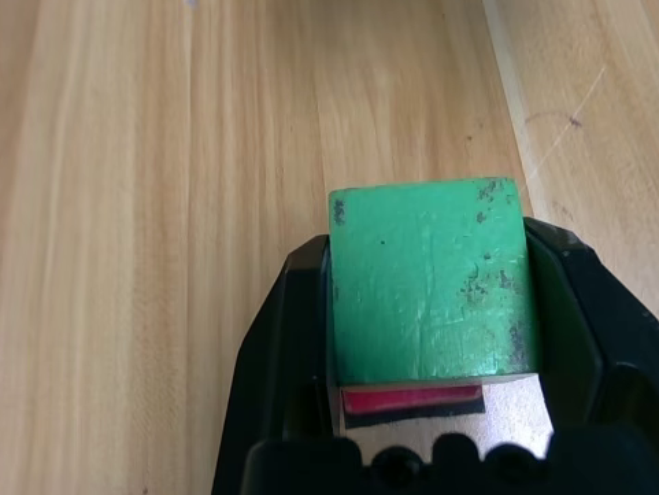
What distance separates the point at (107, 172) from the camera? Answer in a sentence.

The camera sees the point at (107, 172) at a depth of 23.7 centimetres.

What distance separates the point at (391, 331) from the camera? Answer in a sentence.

The camera sees the point at (391, 331) at a depth of 10.8 centimetres.

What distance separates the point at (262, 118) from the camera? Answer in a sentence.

The camera sees the point at (262, 118) at a depth of 23.7 centimetres.

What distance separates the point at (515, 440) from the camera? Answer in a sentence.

The camera sees the point at (515, 440) at a depth of 18.0 centimetres.

